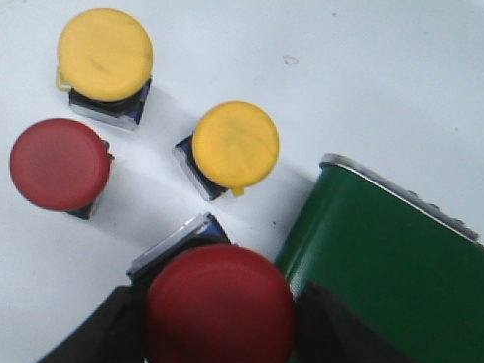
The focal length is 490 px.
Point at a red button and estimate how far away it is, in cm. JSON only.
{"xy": [217, 321], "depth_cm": 10.8}
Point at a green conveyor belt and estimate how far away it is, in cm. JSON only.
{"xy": [409, 309], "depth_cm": 23.0}
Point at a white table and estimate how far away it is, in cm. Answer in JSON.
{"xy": [379, 71], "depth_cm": 30.8}
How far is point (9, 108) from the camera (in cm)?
26.5
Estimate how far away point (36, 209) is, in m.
0.27
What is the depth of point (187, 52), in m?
0.29
